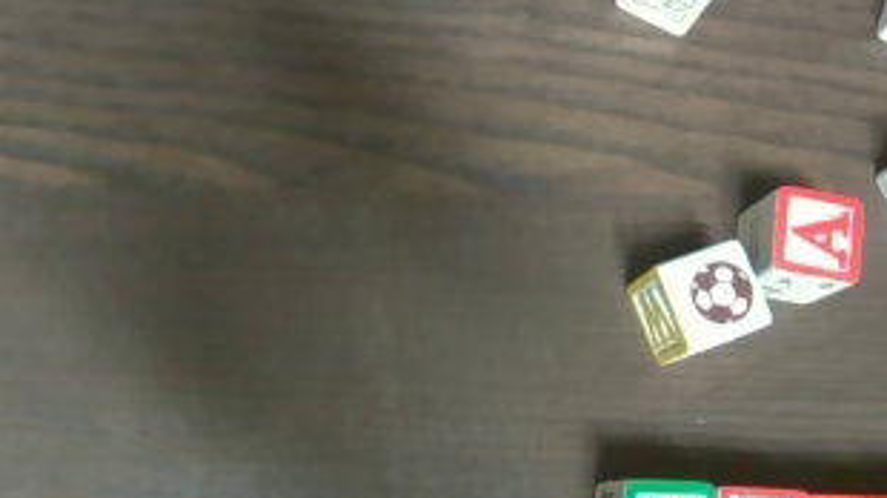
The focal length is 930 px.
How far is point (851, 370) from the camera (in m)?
0.330
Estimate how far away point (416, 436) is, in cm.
31.5
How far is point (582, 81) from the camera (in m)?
0.341
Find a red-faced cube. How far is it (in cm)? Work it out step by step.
Position in the image: (805, 224)
Endpoints: (801, 187), (801, 301)
Size in pixels = 301 − 187 = 114 px
Physical size ≈ 3.8 cm
Depth = focal length × physical size ÷ size in pixels = 930 × 3.8 ÷ 114 = 31.0 cm
